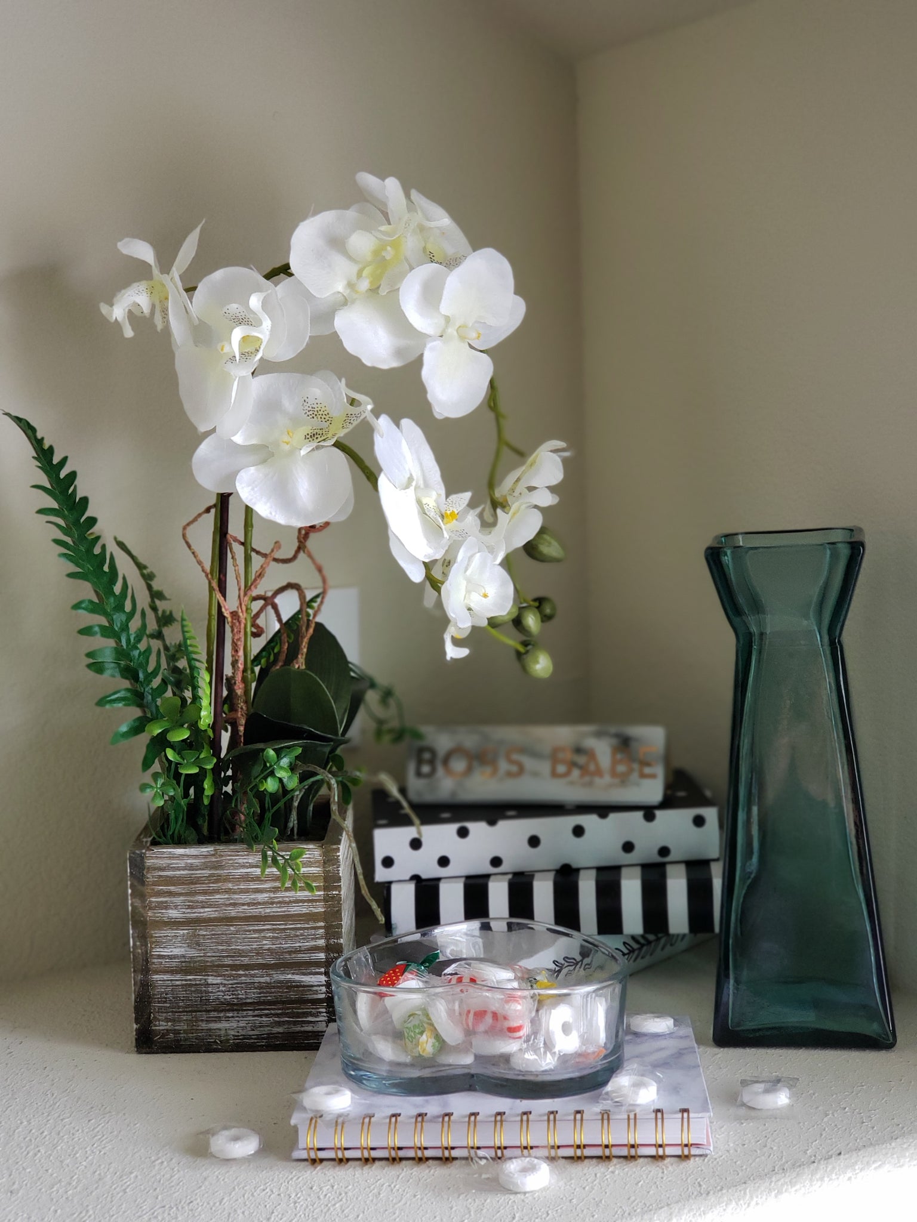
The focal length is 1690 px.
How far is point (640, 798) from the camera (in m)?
0.987
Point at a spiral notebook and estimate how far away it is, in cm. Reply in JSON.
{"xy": [515, 1117], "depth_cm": 76.9}
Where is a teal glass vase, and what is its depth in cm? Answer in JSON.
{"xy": [794, 807], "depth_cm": 89.3}
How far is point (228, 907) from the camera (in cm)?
86.4
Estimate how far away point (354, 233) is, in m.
0.853
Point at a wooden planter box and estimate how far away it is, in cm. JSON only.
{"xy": [234, 945], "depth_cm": 86.7}
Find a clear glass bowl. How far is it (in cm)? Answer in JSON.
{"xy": [480, 1011], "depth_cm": 79.1}
